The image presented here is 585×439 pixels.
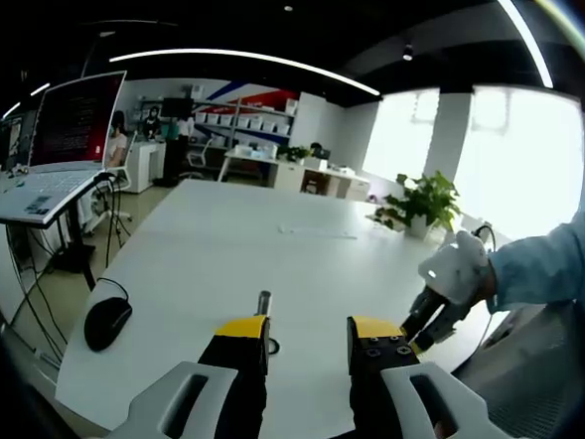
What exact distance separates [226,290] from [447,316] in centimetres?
36.6

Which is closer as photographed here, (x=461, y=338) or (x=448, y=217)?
(x=461, y=338)

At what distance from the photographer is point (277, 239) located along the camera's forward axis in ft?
2.03

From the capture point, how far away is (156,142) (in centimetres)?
329.5

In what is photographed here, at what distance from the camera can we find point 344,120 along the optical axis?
553.9cm

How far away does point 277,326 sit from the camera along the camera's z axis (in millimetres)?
313

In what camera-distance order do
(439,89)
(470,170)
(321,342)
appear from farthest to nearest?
(439,89) → (470,170) → (321,342)

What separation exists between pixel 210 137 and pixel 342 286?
537.8 centimetres

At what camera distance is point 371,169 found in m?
4.14

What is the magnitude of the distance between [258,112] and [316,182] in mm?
2661

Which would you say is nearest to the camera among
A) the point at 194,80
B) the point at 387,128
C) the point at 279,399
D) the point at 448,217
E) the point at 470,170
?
the point at 279,399

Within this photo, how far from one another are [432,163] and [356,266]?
9.628ft

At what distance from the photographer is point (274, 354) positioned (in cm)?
25.9

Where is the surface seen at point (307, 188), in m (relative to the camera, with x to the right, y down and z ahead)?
(0.286, -0.606, 4.036)

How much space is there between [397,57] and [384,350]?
12.453 ft

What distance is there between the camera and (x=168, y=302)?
29.6 cm

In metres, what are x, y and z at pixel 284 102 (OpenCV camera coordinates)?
(-0.255, -3.207, 5.151)

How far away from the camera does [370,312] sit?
0.38 meters

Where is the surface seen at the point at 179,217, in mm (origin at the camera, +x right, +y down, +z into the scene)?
(-371, -10, 618)

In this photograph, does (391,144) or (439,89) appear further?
(391,144)

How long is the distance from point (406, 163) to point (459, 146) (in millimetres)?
1179

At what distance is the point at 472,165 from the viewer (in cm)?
188.1

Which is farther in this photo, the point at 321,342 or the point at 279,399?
the point at 321,342
